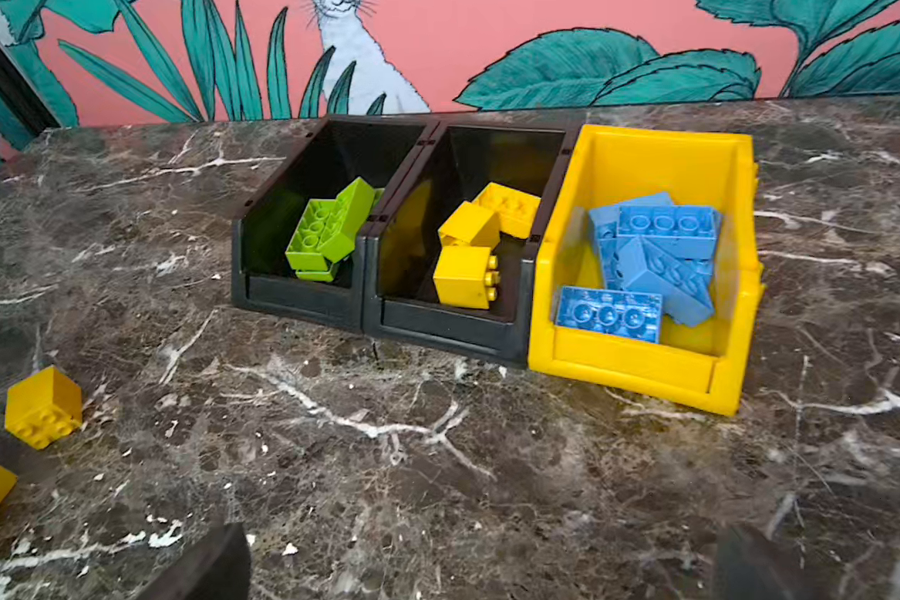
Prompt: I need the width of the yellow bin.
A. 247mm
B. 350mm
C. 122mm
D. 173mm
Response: C

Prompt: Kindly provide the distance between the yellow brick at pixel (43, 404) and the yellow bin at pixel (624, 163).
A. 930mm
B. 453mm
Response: B

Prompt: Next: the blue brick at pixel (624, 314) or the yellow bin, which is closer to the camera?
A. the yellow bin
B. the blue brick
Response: B

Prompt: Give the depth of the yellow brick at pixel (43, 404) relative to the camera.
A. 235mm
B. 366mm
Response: B

